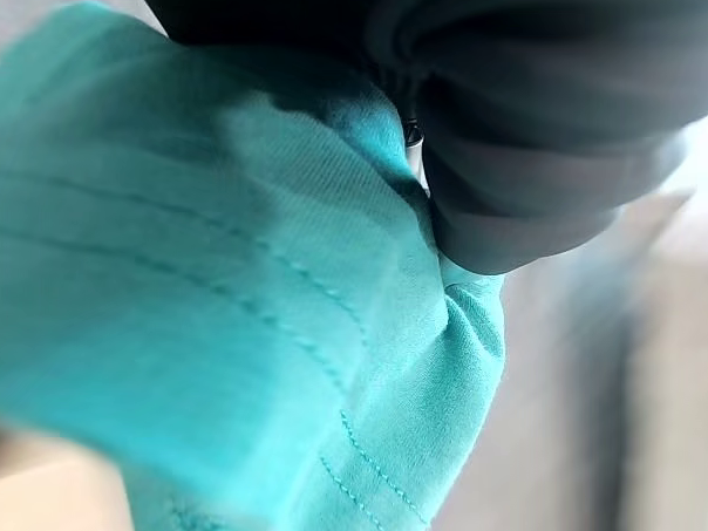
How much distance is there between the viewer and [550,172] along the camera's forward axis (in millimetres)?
67

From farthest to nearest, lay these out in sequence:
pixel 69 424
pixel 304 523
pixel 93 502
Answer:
pixel 93 502, pixel 304 523, pixel 69 424

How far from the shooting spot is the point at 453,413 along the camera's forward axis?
3.51 inches

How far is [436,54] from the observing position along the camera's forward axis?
0.197ft

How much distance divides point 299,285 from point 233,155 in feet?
0.094

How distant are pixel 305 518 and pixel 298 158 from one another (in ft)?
0.254

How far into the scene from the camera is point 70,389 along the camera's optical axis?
54mm

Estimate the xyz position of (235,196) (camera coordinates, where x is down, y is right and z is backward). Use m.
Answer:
(-0.013, -0.023, -0.071)

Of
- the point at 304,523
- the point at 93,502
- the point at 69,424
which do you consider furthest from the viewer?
the point at 93,502

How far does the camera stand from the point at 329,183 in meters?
0.077

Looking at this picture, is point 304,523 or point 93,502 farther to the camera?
point 93,502

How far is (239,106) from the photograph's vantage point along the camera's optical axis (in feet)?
0.243

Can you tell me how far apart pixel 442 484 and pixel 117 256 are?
8.7 cm

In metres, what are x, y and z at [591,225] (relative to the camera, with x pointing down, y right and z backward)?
(-0.009, 0.053, -0.077)

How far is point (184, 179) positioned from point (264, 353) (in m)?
0.036

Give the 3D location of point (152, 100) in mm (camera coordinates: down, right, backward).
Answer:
(-32, -39, -73)

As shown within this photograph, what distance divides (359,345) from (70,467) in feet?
0.338

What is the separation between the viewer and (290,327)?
6.8 centimetres

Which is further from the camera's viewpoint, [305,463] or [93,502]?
[93,502]

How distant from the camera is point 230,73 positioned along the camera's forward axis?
0.250 ft

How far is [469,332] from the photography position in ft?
0.311

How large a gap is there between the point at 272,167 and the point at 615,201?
70mm

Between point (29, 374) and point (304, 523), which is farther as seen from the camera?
point (304, 523)
